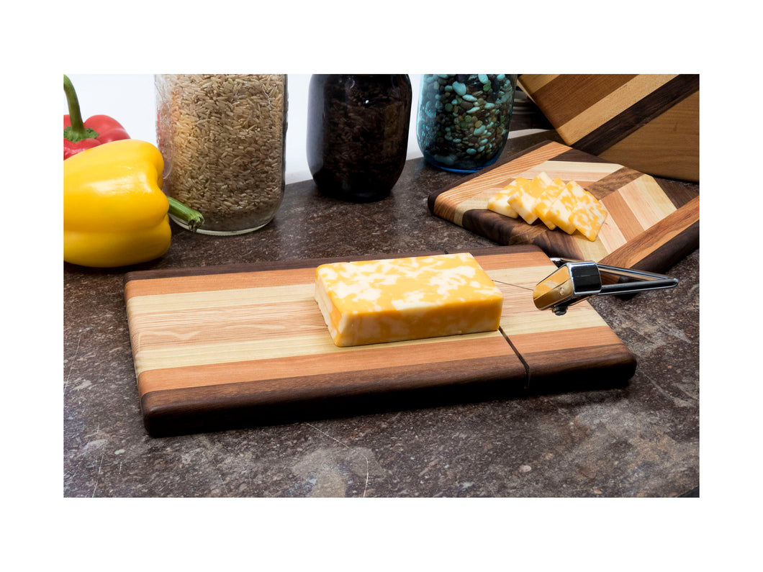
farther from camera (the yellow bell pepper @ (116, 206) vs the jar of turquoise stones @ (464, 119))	jar of turquoise stones
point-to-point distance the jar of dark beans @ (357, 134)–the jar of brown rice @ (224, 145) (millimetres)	132
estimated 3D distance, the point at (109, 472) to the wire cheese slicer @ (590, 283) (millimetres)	320
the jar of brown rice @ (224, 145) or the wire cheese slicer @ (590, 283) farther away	jar of brown rice
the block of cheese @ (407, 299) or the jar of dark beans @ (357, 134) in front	block of cheese
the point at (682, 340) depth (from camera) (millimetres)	776
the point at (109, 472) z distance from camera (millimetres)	643
